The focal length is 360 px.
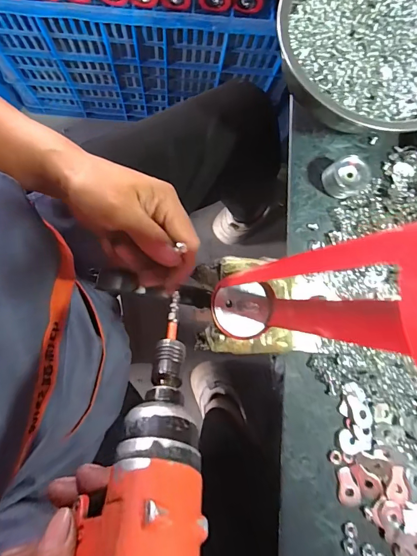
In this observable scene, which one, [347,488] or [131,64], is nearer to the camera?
[347,488]

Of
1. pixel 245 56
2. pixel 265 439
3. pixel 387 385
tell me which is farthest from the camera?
pixel 265 439

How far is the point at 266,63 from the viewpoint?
25.57 inches

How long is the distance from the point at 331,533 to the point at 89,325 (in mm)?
279

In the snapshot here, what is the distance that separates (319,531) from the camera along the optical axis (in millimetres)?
367

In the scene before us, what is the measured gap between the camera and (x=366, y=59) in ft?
1.074

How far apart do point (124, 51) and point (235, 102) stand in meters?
0.360

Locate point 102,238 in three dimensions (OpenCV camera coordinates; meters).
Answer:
(-0.082, -0.034, 0.273)

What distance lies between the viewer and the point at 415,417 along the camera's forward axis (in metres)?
0.365

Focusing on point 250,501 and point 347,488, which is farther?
point 250,501

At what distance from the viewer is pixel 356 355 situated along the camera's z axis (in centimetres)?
35.7

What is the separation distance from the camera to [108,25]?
547mm

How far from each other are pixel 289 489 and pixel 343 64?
38.6 centimetres

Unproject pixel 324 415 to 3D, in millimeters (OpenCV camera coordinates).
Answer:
(101, 114, 367)

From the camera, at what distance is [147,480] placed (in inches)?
6.72

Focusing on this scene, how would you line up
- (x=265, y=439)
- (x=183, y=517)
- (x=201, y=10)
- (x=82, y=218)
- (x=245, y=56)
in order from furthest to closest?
(x=265, y=439), (x=245, y=56), (x=201, y=10), (x=82, y=218), (x=183, y=517)

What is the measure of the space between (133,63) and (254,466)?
2.583 ft

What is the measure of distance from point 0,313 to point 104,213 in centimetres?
9.6

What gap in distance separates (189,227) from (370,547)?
1.025ft

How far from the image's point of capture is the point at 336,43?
32.2 cm

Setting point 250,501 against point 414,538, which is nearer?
point 414,538

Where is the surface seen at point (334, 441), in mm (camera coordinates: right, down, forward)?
(109, 134, 366)

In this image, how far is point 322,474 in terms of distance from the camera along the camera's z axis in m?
0.366
